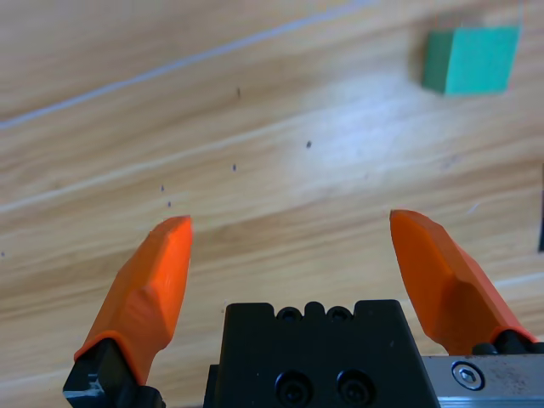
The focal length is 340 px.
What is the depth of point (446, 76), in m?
0.22
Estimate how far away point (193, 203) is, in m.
0.31
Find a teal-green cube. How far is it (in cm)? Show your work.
Pixel: (469, 59)
Edge pixels: (471, 28), (472, 93)
Size in pixels = √((472 − 471)² + (93 − 28)²) = 65 px
Real size ≈ 4.0 cm
Distance from the camera = focal length × real size ÷ size in pixels = 340 × 4.0 ÷ 65 = 20.9 cm
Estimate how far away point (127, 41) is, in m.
0.25
